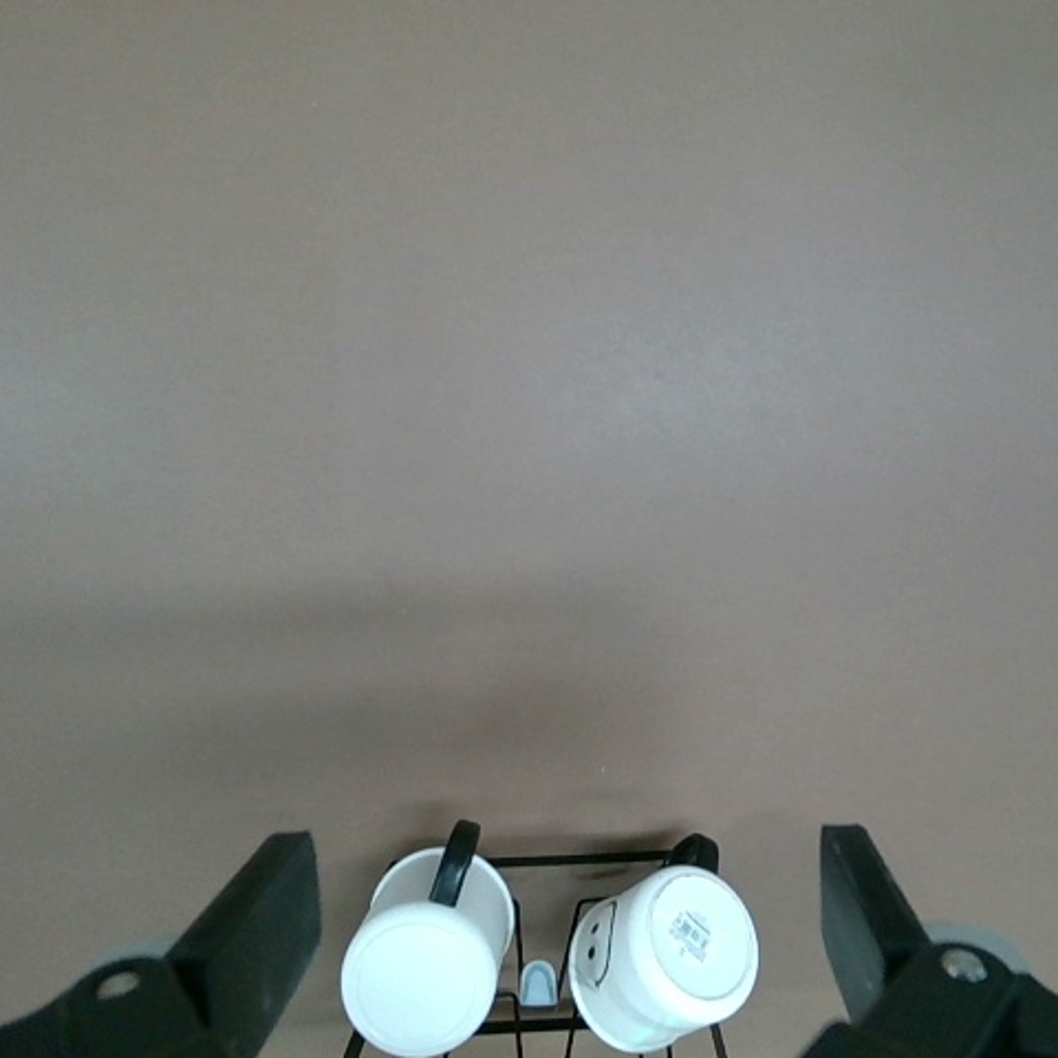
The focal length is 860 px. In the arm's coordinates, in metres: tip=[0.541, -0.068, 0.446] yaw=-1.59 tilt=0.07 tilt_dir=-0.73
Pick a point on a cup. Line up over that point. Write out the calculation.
Cup: at (424, 959)
Going straight down, the gripper lands at: (576, 578)
Gap right in the picture: about -0.086 m
Gap up in the picture: about -0.190 m
Picture right, in the arm's axes = (cos(yaw), sin(yaw)) = (cos(-1.59), sin(-1.59)) = (-0.019, -1.000)
Picture up, in the arm's axes = (-sin(yaw), cos(yaw)) = (1.000, -0.019)
Move = gap right * picture right + gap up * picture up = -0.086 * (-0.019, -1.000) + (-0.190) * (1.000, -0.019) = (-0.188, 0.090) m
Target = tip + move = (0.541, -0.068) + (-0.188, 0.090) = (0.353, 0.022) m
Length of the move = sqrt((-0.188)^2 + 0.090^2) = 0.208 m
Lined up before the move (within 0.02 m)? 0.208 >= 0.02, so no
